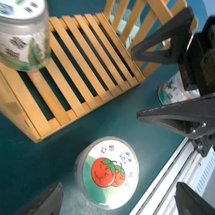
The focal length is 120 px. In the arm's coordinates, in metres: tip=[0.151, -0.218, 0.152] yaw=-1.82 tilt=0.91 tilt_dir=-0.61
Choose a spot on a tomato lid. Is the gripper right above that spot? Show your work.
Tomato lid: at (107, 173)
Going straight down, the gripper lands at: (98, 178)
Offset right in the picture ≈ 0.011 m
Offset up in the picture ≈ 0.006 m
Picture right, in the arm's axes = (cos(yaw), sin(yaw)) = (cos(-1.82), sin(-1.82)) = (-0.247, -0.969)
Picture up, in the arm's axes = (-sin(yaw), cos(yaw)) = (0.969, -0.247)
Move = offset right × picture right + offset up × picture up = 0.011 × (-0.247, -0.969) + 0.006 × (0.969, -0.247) = (0.003, -0.012) m
Goal = tip + move = (0.151, -0.218) + (0.003, -0.012) = (0.154, -0.230) m
Distance to move = √(0.003² + (-0.012)²) = 0.012 m
Lined up (within 0.02 m)? 0.012 < 0.02, so yes
